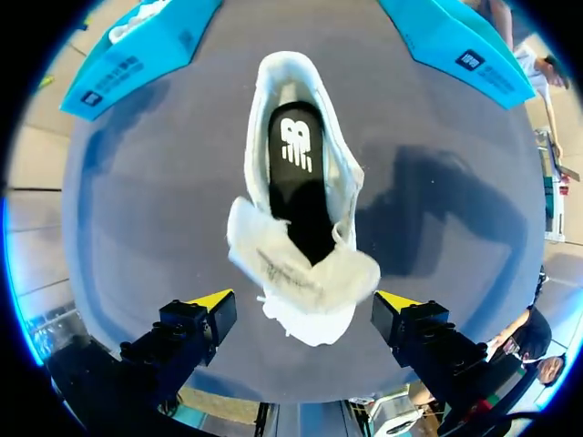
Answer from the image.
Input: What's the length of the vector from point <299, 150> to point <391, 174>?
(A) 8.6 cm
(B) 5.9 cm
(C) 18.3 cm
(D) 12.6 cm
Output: (D)
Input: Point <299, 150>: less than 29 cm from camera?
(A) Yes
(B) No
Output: (A)
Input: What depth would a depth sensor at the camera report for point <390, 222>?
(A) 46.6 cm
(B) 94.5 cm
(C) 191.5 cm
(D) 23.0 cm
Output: (D)
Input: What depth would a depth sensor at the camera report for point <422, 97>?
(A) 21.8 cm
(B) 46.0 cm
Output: (A)
